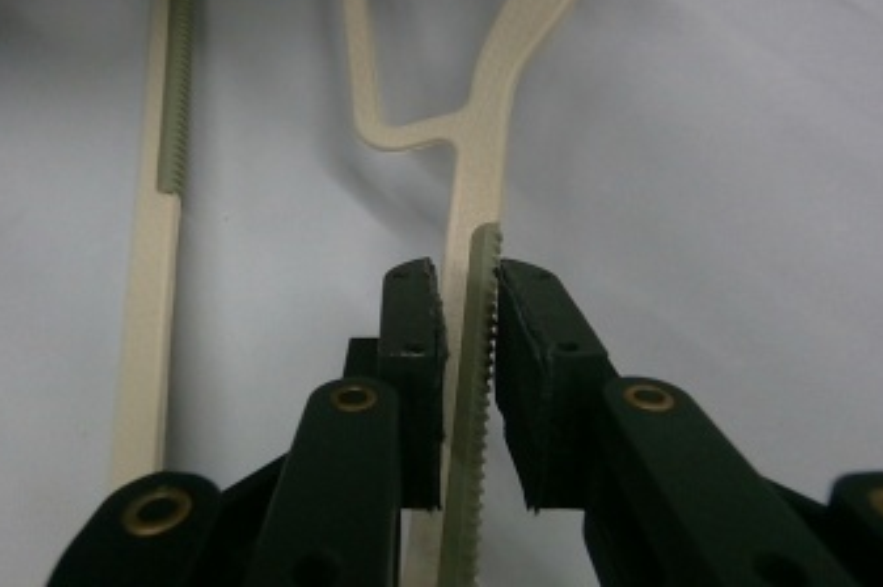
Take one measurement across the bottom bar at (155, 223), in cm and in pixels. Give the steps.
Real span ≈ 1.1 cm
Edges: (136, 222), (180, 225)
Span in the image = √((180 − 136)² + (225 − 222)²) = 44 px
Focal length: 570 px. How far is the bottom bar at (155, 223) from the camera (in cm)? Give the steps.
Distance = focal length × real span / span in the image = 570 × 1.1 / 44 = 14.2 cm
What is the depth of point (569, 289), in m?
0.14
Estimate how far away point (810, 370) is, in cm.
13.9
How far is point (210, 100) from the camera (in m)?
0.16
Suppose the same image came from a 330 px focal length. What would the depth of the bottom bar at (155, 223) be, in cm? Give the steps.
Distance = focal length × real span / span in the image = 330 × 1.1 / 44 = 8.3 cm
